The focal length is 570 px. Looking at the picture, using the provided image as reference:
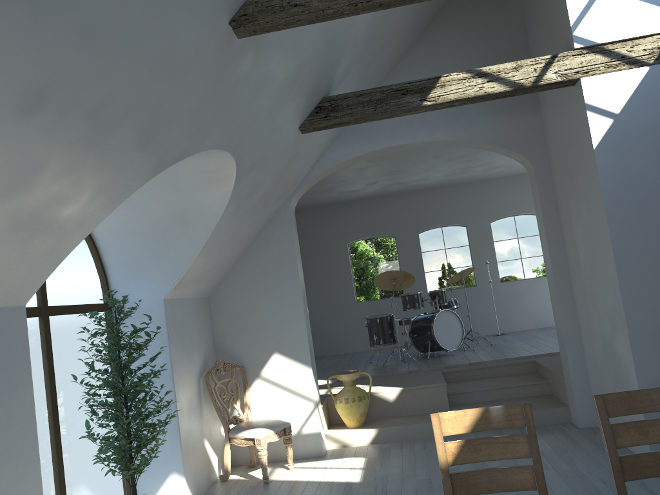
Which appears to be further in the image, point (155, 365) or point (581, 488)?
point (155, 365)

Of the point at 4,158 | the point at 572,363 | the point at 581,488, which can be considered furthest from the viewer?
the point at 572,363

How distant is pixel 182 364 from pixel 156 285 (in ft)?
2.53

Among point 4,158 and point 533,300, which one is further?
point 533,300

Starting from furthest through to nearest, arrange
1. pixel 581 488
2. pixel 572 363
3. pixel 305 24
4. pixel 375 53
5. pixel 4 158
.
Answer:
pixel 572 363, pixel 375 53, pixel 581 488, pixel 305 24, pixel 4 158

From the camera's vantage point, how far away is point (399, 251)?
1113 centimetres

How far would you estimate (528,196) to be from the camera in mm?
10879

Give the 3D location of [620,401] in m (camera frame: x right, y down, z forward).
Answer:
(1.33, 0.70, 2.61)

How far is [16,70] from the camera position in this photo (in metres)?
2.07

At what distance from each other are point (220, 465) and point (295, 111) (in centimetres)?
361

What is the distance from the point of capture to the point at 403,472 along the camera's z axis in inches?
199

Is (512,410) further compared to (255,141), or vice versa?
(255,141)

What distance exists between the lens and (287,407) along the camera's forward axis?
19.8 ft

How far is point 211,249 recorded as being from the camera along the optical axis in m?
5.21

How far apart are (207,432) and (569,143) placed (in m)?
4.36

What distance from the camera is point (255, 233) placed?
6045 mm

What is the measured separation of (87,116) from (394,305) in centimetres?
898

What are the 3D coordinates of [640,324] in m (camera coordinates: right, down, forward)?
(2.41, 0.60, 4.45)

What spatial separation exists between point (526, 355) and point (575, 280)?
7.24 ft

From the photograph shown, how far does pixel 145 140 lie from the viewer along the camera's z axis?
309cm

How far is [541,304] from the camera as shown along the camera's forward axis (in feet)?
35.2

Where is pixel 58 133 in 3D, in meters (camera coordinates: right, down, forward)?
(-1.18, -0.50, 2.48)

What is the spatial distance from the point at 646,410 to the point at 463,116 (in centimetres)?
401
